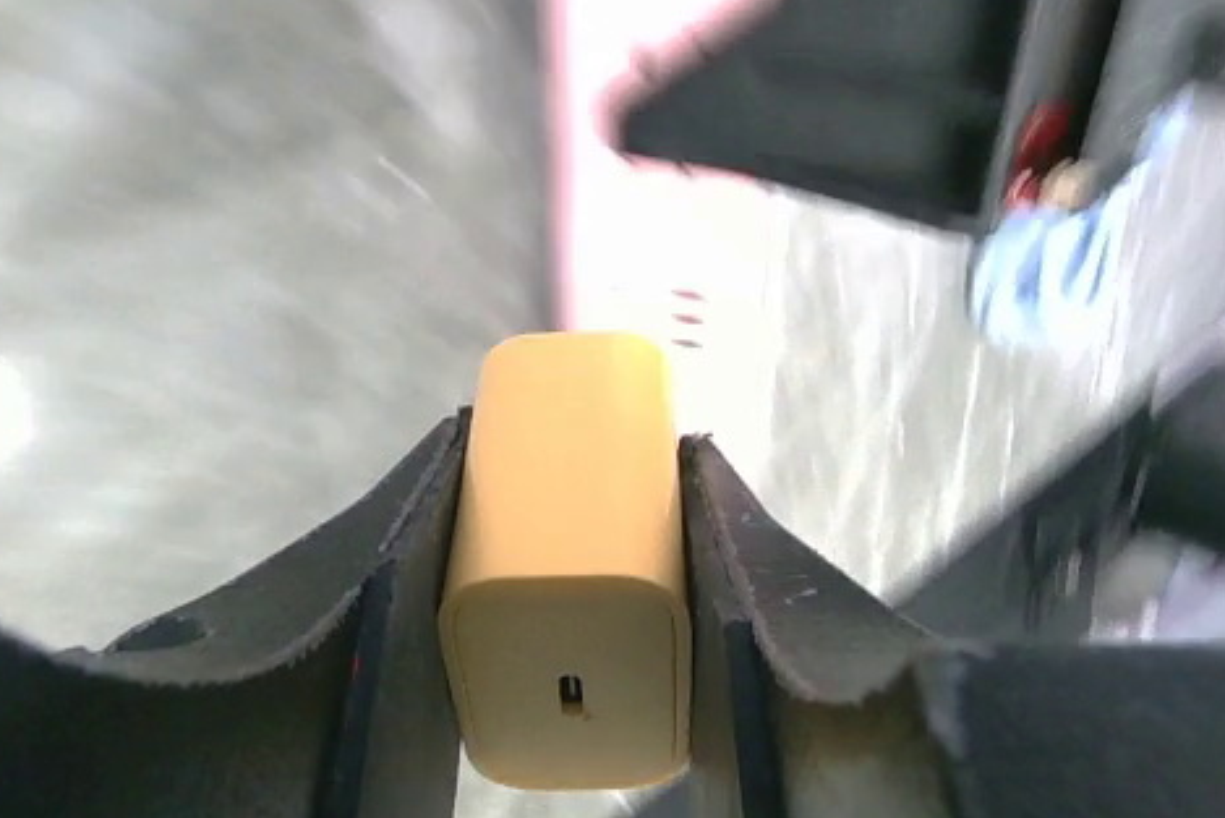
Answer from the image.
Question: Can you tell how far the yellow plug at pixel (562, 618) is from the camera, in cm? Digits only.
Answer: 11.2

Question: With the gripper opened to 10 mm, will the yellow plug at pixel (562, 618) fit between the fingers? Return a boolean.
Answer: false

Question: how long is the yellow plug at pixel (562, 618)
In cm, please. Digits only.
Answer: 5.8

